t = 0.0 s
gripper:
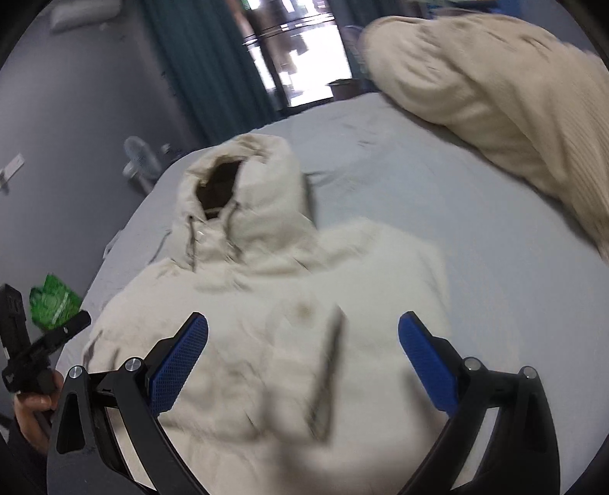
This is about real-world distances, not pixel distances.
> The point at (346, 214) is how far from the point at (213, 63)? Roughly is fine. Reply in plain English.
As the crow flies, the point at (213, 63) to the point at (346, 214) is 230 cm.
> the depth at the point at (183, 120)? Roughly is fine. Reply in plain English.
Looking through the camera, the point at (183, 120) is about 207 cm away.
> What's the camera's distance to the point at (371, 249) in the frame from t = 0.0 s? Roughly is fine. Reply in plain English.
The point at (371, 249) in the frame from t = 0.0 s sits 28 cm from the camera.
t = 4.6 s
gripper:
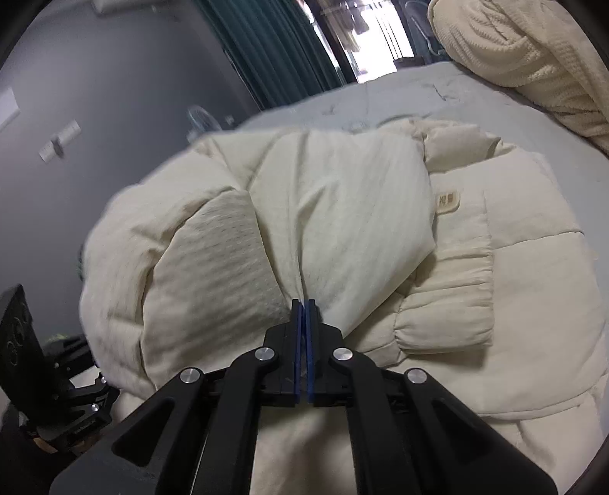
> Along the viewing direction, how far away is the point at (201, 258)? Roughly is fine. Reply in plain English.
The estimated depth of the point at (201, 258) from the camera is 9 cm.
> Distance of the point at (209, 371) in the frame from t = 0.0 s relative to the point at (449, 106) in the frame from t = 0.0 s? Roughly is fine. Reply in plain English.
The segment joining the point at (449, 106) in the frame from t = 0.0 s and the point at (209, 371) in the frame from t = 0.0 s has a length of 62 cm.
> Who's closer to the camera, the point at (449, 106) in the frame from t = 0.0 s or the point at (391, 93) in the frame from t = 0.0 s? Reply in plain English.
Of the point at (391, 93) in the frame from t = 0.0 s and the point at (449, 106) in the frame from t = 0.0 s, the one nearer the lens is the point at (449, 106) in the frame from t = 0.0 s.
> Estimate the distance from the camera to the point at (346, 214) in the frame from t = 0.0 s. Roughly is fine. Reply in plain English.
Seen from the camera, the point at (346, 214) in the frame from t = 0.0 s lies at a depth of 38 cm.
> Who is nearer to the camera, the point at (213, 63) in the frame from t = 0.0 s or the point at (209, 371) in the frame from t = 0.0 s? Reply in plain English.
The point at (213, 63) in the frame from t = 0.0 s and the point at (209, 371) in the frame from t = 0.0 s differ in depth, and the closer of them is the point at (209, 371) in the frame from t = 0.0 s.
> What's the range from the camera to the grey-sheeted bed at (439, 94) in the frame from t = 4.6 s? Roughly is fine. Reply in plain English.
The camera's distance to the grey-sheeted bed at (439, 94) in the frame from t = 4.6 s comes out to 44 cm.
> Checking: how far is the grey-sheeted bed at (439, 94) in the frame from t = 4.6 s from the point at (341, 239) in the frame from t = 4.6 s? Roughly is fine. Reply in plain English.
Measured point to point, the grey-sheeted bed at (439, 94) in the frame from t = 4.6 s and the point at (341, 239) in the frame from t = 4.6 s are 60 cm apart.
